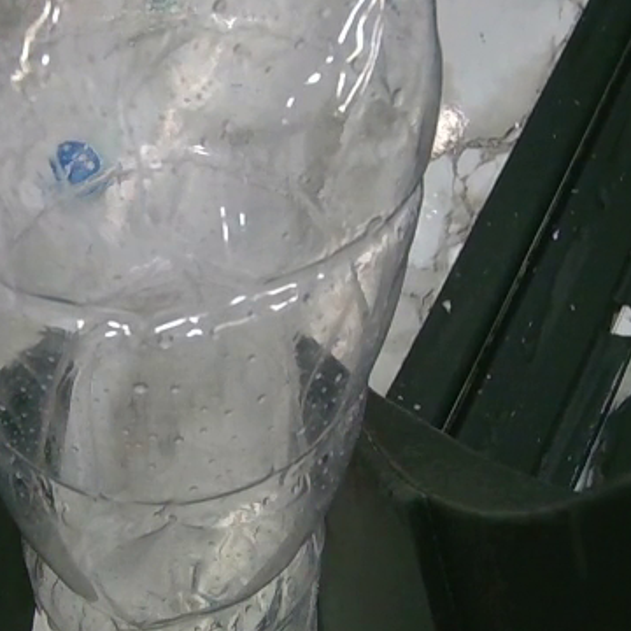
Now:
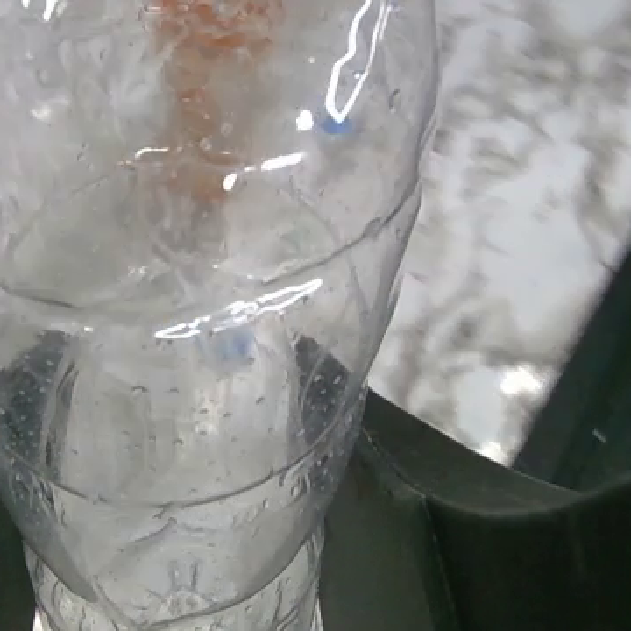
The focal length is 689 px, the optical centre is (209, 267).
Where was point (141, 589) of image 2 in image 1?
moved
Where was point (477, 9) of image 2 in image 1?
out of view
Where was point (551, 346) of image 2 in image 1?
[501, 122]
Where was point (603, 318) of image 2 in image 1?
[569, 77]
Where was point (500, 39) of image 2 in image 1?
out of view
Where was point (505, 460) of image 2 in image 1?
[438, 279]
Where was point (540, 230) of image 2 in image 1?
out of view
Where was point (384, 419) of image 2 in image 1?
on the gripper
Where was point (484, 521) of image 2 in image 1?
on the gripper
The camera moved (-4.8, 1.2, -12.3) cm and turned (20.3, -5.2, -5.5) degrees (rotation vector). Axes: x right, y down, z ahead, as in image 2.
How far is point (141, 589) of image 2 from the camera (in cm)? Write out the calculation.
Same point in image 1: it moved, so can't triangulate
Depth: about 7.7 cm
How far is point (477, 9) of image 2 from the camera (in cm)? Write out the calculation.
Same point in image 1: out of view, so can't triangulate
Depth: about 61.8 cm
